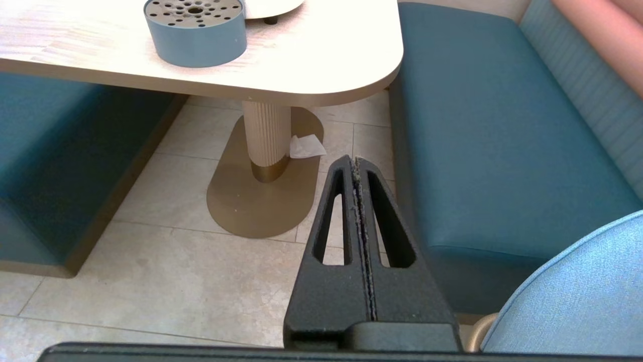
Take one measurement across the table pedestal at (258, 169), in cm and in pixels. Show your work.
Actual size ≈ 38.2 cm
Edge pixels: (218, 163), (316, 179)
Size in the image = sqrt((316 - 218)^2 + (179 - 163)^2) = 99 px
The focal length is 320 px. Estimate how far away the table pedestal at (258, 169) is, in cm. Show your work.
Distance = focal length * actual size / size in the image = 320 * 38.2 / 99 = 123.5 cm
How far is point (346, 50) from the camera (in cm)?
45.1
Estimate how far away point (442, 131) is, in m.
0.802
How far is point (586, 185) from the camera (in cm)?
71.0
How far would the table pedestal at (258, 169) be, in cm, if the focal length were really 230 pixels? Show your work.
Distance = focal length * actual size / size in the image = 230 * 38.2 / 99 = 88.7 cm
